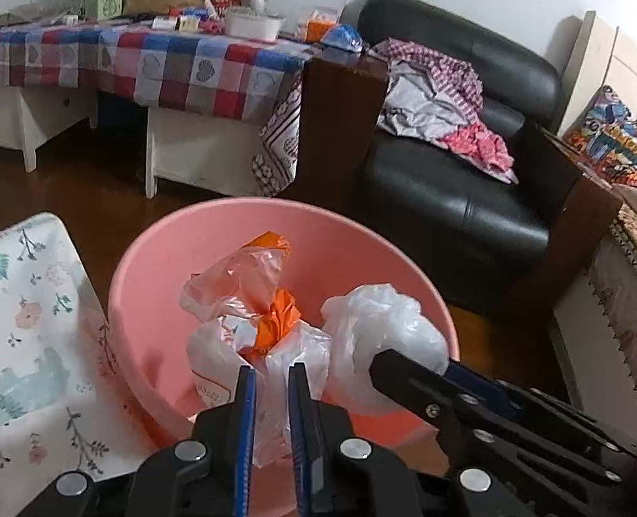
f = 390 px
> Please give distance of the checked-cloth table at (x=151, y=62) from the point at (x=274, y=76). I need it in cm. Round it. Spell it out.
thirty-two centimetres
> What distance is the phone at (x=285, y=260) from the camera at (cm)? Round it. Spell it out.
phone not found
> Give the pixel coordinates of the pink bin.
(x=151, y=288)
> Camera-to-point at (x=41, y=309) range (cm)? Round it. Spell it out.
twenty-one centimetres
